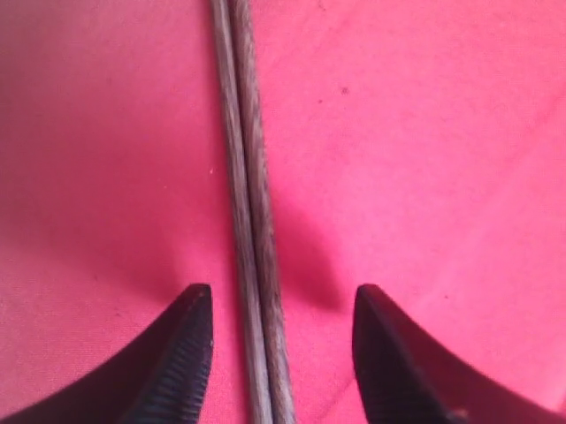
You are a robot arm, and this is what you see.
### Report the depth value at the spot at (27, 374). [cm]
around 13.9 centimeters

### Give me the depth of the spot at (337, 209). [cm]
around 13.4 centimeters

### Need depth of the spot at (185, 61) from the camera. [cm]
around 13.1 centimeters

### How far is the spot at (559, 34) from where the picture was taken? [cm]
around 12.8 centimeters

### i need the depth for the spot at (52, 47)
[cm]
around 13.0 centimeters

